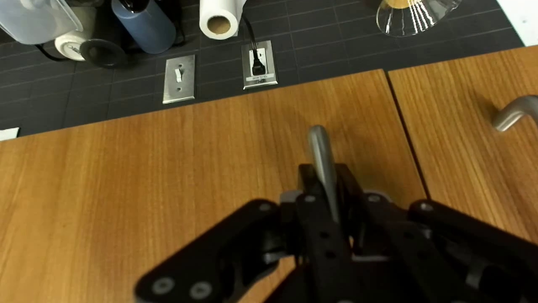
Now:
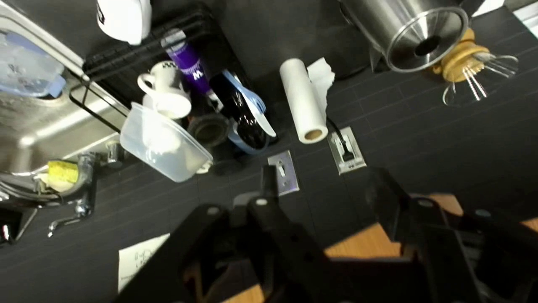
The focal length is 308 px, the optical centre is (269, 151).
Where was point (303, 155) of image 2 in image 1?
[209, 63]
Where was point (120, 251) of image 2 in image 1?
out of view
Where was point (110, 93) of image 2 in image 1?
out of view
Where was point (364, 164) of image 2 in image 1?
[274, 82]
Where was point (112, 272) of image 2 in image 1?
out of view
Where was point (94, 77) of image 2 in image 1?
out of view
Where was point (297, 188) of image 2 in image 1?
[192, 97]
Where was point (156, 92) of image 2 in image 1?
out of view
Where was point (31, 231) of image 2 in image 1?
out of view
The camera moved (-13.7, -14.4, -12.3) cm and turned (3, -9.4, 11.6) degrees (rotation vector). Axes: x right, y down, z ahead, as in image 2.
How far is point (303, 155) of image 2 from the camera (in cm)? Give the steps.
Same point in image 1: (209, 63)
Lens distortion: small
Without the rotation = (209, 63) rotated by (-3, 9.4, -11.6) degrees = (246, 90)
Parallax in y = 90 − 155 = -65 px
Pixels from centre = 90 − 151 = -61 px
Depth = (focal length × move down − pixels from centre × move ahead) / parallax = (308 × (-14.4) − (-61) × (-12.3)) / (-65) = (-4435.2 − 750.3) / (-65) = -5185.5 / (-65) = 79.8 cm
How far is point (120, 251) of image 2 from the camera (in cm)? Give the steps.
Same point in image 1: out of view, so can't triangulate
Depth by eye ≈ 89.6 cm
